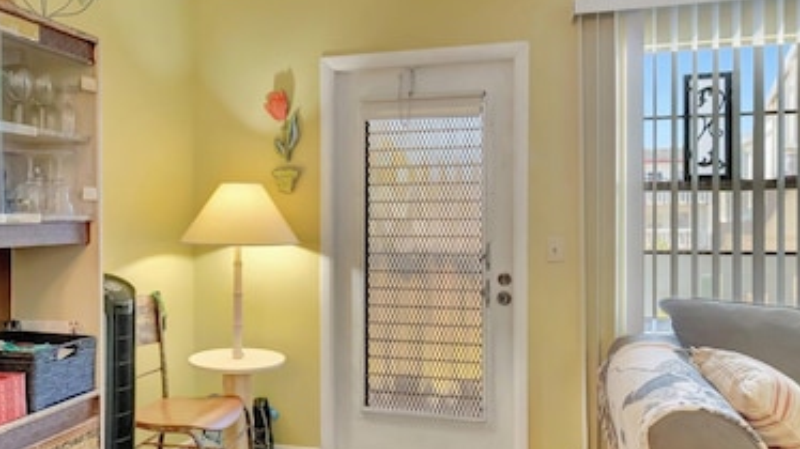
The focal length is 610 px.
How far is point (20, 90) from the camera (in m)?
1.91
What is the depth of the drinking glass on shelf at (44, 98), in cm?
199.8
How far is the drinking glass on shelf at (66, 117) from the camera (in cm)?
204.7
